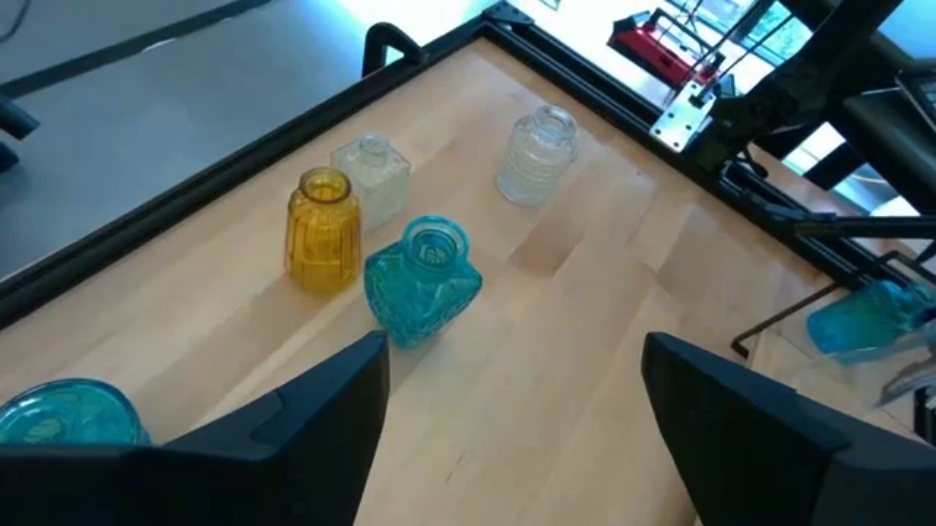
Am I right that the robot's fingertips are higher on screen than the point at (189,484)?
Yes.
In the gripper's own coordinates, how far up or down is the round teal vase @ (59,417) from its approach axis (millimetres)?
102 millimetres down.
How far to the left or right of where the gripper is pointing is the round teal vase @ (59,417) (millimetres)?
227 millimetres to the left.
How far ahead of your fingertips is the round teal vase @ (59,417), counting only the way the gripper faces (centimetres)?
10.7 centimetres.
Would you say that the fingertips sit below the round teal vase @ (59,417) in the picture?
No.
